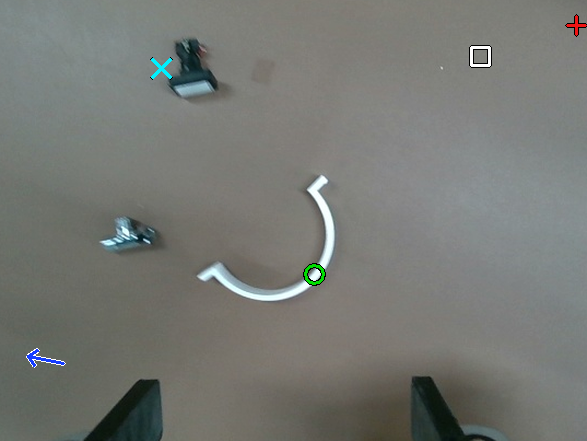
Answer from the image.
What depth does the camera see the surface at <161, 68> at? 0.525 m.
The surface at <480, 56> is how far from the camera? 0.501 m.
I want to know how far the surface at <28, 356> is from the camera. 0.563 m.
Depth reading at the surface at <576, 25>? 0.492 m.
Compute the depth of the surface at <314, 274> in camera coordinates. 0.517 m.
